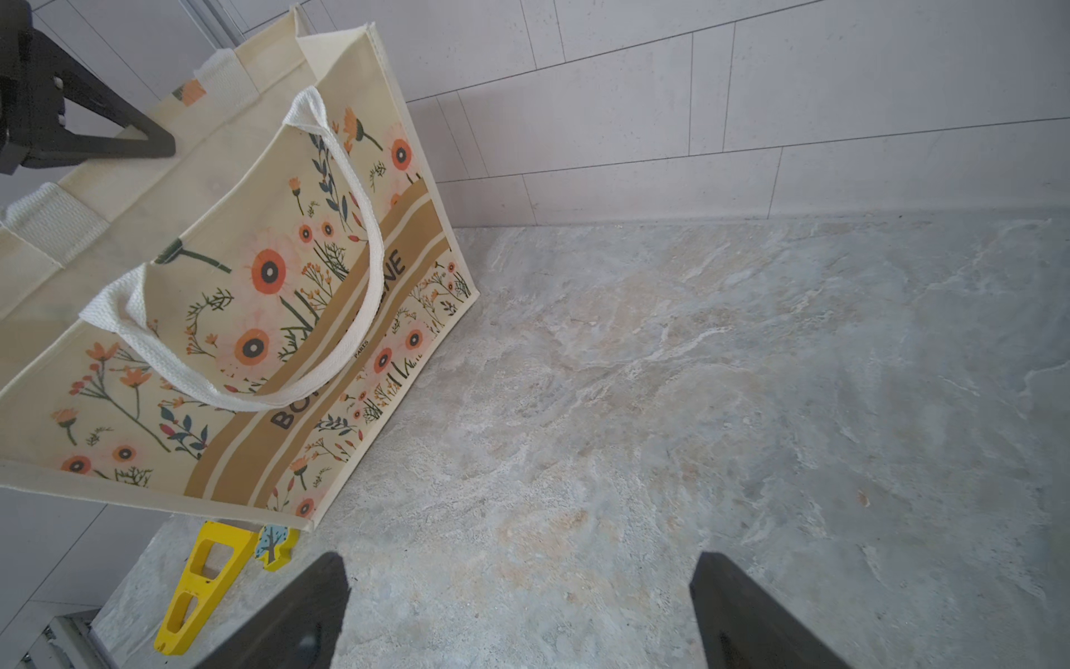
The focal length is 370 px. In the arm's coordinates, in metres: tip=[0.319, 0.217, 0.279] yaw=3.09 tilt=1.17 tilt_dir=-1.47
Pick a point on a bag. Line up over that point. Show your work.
Bag: at (128, 419)
Going straight down, the gripper lands at: (637, 641)
Gap right in the image: about -0.297 m
Gap up in the image: about 0.107 m
Image right, in the arm's axes = (cos(yaw), sin(yaw)) = (cos(3.09), sin(3.09)) = (-0.999, 0.052)
Image up, in the arm's axes = (-sin(yaw), cos(yaw)) = (-0.052, -0.999)
Move = gap right * image right + gap up * image up = -0.297 * (-0.999, 0.052) + 0.107 * (-0.052, -0.999) = (0.291, -0.122) m
Target = tip + move = (0.319, 0.217) + (0.291, -0.122) = (0.610, 0.095) m
Distance to move = sqrt(0.291^2 + (-0.122)^2) = 0.316 m
Already lined up (within 0.02 m)? 0.316 >= 0.02, so no
